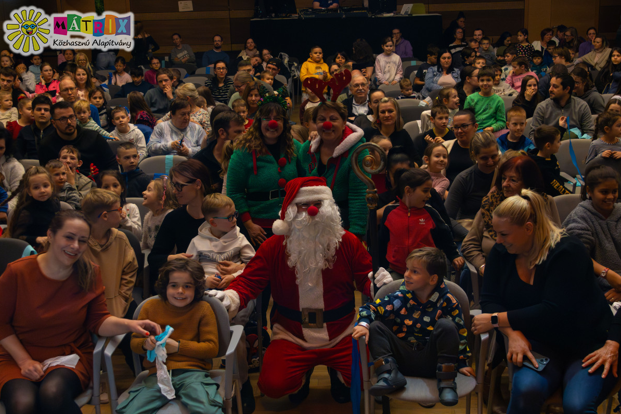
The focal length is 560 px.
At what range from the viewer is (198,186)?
3.19 metres

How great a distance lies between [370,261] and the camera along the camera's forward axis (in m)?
2.84

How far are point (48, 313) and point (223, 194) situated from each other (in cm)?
119

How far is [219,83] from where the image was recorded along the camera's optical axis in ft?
24.4

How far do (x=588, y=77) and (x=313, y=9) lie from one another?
20.6 ft

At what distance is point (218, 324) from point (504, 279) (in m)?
1.30

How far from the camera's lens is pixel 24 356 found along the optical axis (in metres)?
2.36

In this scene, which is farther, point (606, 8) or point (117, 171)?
point (606, 8)

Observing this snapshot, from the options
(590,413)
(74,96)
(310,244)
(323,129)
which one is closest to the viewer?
(590,413)

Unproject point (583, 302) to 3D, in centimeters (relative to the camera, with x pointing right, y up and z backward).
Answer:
(113, -40, -231)

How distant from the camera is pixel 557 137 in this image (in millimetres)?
3662

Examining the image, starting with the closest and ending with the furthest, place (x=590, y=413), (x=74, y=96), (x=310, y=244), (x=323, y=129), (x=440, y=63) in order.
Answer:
(x=590, y=413) < (x=310, y=244) < (x=323, y=129) < (x=74, y=96) < (x=440, y=63)

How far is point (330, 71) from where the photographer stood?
8.84 meters

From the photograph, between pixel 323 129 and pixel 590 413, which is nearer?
pixel 590 413

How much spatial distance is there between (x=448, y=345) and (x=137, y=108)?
4.83 m

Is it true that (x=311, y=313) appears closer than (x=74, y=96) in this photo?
Yes

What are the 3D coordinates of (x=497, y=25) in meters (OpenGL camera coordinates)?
(4.26, 4.13, -12.68)

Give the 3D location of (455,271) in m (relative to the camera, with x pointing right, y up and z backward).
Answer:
(0.92, -0.41, -3.53)

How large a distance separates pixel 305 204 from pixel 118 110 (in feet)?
10.6

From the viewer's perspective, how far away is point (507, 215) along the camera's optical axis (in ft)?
7.67

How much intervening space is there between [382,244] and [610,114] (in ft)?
7.77

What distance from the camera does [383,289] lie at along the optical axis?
2551 mm

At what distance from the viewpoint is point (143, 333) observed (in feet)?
7.71
